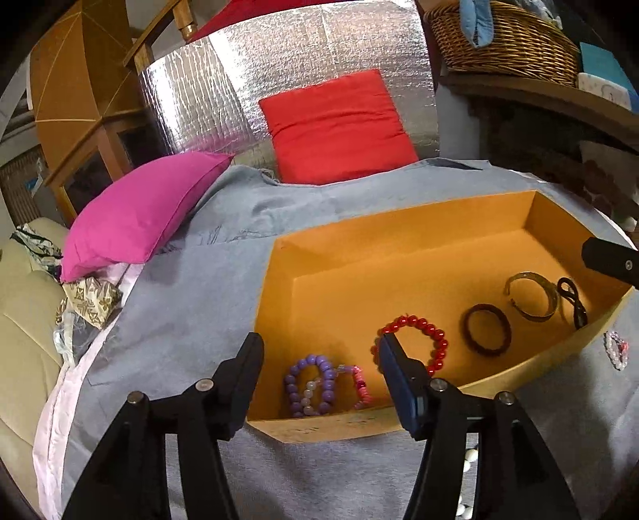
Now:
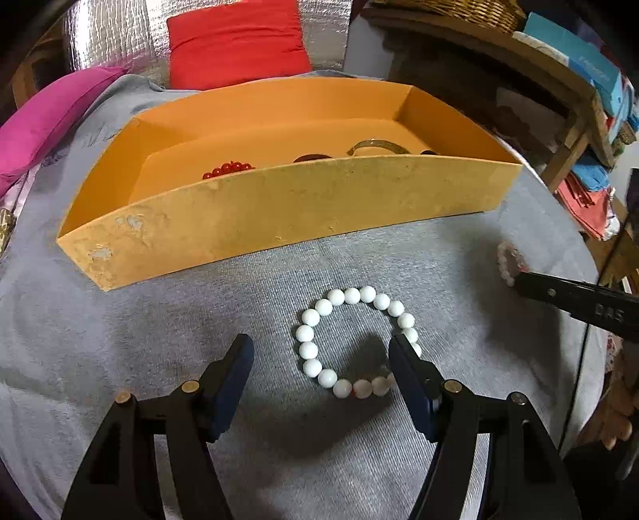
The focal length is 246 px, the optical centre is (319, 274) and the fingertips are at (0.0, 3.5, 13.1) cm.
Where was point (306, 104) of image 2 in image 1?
[446, 227]
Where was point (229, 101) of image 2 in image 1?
[374, 228]
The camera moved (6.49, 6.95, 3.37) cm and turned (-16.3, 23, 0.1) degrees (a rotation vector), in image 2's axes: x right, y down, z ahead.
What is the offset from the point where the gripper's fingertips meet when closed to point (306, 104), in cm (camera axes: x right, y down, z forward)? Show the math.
In image 1: (446, 227)
Lens distortion: too large to triangulate
Depth by eye ~ 24.5 cm
Right of the camera ~ -1.5 cm
Down from the camera ~ -20.6 cm
Offset = (right, down, depth) - fingertips = (-1.5, -20.6, 24.5) - (0.0, 3.5, 13.1) = (-1.5, -24.1, 11.4) cm
Between the fingers? no
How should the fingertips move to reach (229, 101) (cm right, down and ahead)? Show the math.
In image 1: (374, 228)
Lens distortion: too large to triangulate
Depth by eye ~ 21.2 cm
Right of the camera ~ -10.1 cm
Down from the camera ~ -19.5 cm
Offset = (right, down, depth) - fingertips = (-10.1, -19.5, 21.2) - (0.0, 3.5, 13.1) = (-10.1, -23.0, 8.1) cm
Between the fingers? no
